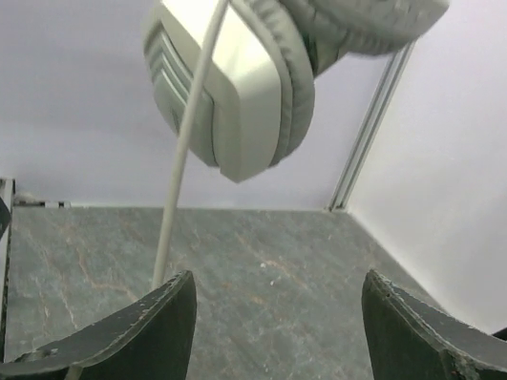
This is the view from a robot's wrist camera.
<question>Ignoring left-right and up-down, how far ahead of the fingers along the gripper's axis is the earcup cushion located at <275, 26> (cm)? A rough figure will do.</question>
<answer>8cm</answer>
